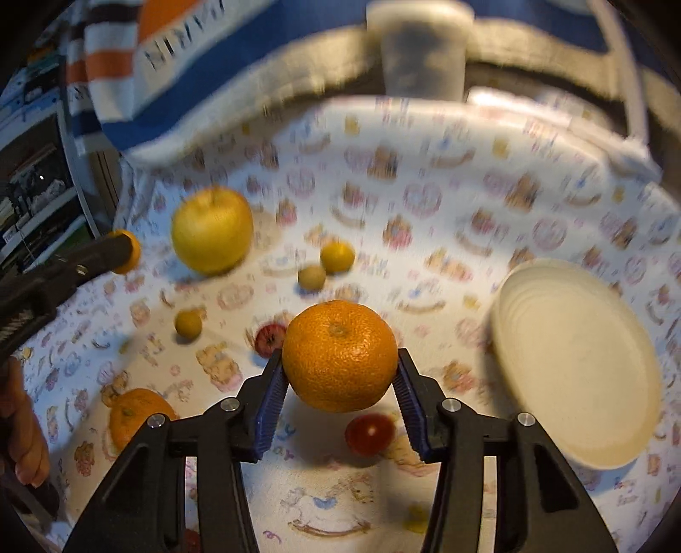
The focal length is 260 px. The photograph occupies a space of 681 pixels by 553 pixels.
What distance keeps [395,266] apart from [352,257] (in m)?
0.042

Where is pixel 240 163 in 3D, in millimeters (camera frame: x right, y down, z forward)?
(-125, -154, 281)

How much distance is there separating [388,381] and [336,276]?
14.5 centimetres

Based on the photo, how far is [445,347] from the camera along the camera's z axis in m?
0.169

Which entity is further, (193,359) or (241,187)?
(241,187)

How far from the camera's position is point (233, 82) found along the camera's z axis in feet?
0.581

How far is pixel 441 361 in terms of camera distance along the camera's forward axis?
0.161 metres

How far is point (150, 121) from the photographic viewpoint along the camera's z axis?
220 millimetres

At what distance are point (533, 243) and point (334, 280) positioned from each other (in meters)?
0.195

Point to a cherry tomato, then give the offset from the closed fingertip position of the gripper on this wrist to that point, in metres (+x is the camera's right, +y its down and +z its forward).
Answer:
(369, 433), offset (0.013, 0.034, -0.018)

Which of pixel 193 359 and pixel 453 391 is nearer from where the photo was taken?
pixel 453 391

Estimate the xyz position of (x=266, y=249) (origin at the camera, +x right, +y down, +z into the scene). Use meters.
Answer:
(-0.081, -0.041, 0.274)

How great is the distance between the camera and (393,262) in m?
0.243

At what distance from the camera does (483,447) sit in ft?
0.179

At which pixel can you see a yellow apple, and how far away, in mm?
(212,230), 206 mm

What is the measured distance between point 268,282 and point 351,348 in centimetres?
15.8

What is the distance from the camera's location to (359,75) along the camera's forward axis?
0.196 meters

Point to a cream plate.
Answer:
[575,357]

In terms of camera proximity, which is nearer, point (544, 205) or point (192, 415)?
point (192, 415)

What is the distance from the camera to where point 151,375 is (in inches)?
6.14

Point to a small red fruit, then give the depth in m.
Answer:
(269, 338), 0.160 m
